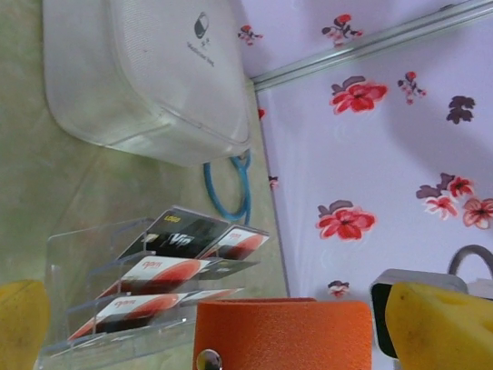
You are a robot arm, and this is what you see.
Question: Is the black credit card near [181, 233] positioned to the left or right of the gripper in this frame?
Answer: left

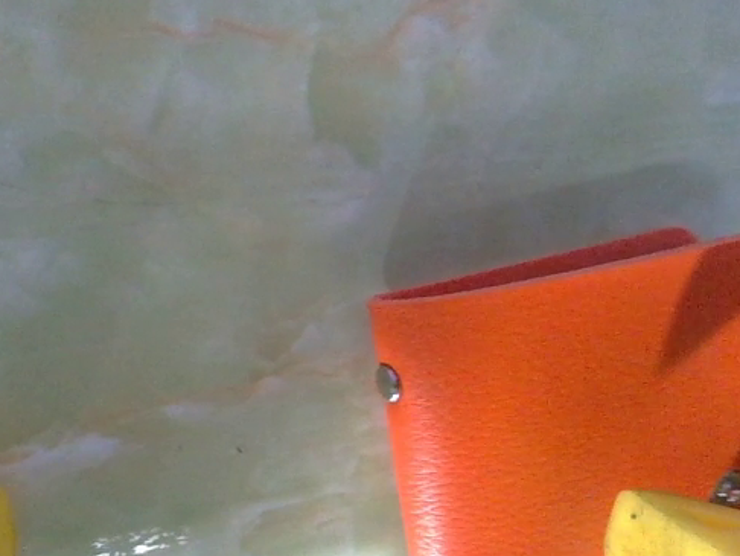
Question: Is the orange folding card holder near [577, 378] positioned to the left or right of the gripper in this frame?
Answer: right

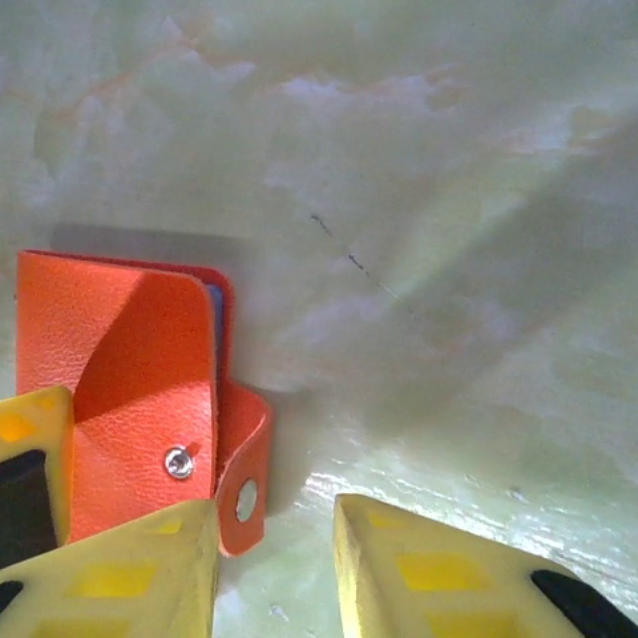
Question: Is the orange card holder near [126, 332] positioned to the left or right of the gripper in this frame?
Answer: left

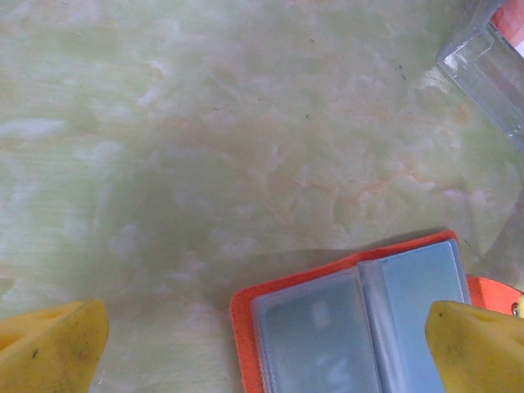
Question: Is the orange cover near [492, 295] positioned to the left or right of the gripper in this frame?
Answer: right

